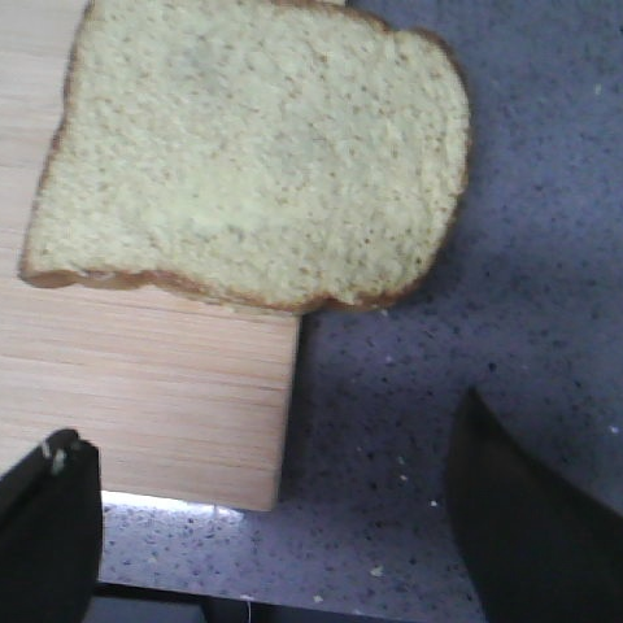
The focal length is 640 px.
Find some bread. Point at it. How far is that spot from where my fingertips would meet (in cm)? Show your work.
Where the fingertips would meet: pixel (273, 472), depth ≈ 11.7 cm
Bread: pixel (256, 152), depth ≈ 22.0 cm
Ahead = object depth − fingertip depth = 22.0 − 11.7 = 10.3 cm
Right of the fingertips ≈ -0.3 cm
Down from the fingertips ≈ -8.1 cm
Straight-line distance = √(ahead² + right² + down²) = √(10.3² + (-0.3)² + (-8.1)²) = 13.1 cm
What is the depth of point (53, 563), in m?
0.095
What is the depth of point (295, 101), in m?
0.222
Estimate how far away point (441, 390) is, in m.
0.237
